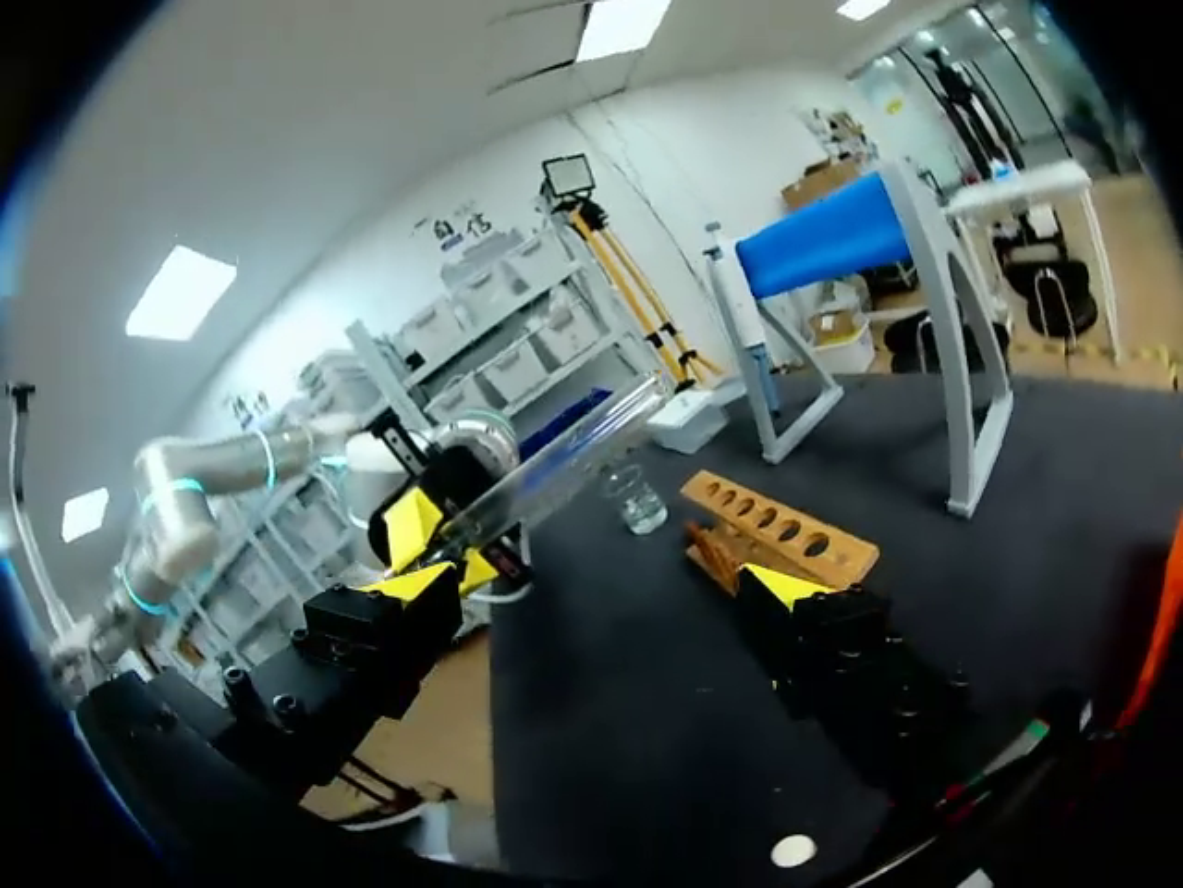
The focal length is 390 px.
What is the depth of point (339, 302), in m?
2.08
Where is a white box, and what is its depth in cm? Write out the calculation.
Position in the image: (514, 370)
Opposite edges: (494, 386), (537, 357)
Apparent size = √((537 - 494)² + (386 - 357)²) = 52 px
Real size ≈ 24.6 cm
Depth = focal length × real size / apparent size = 390 × 24.6 / 52 = 184.5 cm
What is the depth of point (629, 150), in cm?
237.9
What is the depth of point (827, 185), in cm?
239.8
